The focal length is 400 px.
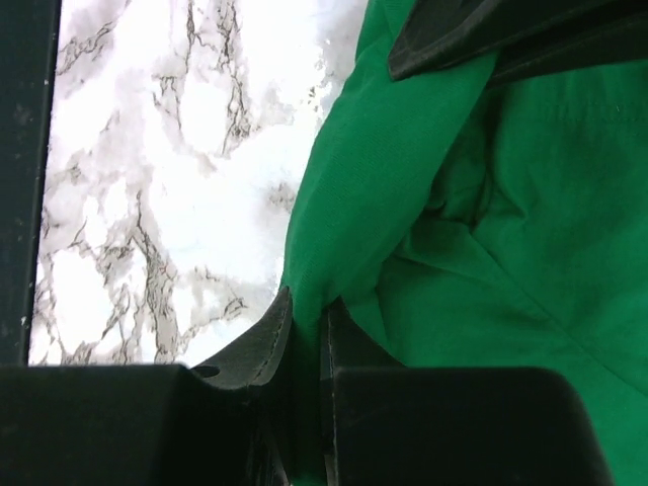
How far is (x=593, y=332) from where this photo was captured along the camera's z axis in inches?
6.42

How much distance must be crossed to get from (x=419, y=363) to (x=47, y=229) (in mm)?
214

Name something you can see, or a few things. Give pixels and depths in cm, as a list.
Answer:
- green t-shirt (375,172): 10.5 cm

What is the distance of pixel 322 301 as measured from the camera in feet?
0.370

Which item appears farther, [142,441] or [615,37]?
[615,37]

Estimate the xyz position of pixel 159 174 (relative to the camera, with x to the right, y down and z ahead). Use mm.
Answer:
(-88, -37, 207)

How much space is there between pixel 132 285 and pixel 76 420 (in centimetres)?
20.2

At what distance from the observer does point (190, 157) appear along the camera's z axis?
8.00 inches

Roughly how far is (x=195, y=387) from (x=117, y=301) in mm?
204

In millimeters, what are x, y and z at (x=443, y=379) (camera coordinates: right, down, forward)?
(10, 11, 33)

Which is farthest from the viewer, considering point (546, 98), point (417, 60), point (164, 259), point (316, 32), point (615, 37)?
point (164, 259)

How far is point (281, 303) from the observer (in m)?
0.125

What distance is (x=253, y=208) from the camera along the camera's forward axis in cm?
19.8

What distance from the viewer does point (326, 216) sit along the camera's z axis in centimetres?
10.9

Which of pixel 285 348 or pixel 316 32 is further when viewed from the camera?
pixel 316 32

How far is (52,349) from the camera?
227 mm

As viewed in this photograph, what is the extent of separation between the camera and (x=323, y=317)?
11.2cm

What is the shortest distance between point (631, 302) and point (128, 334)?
0.789 ft
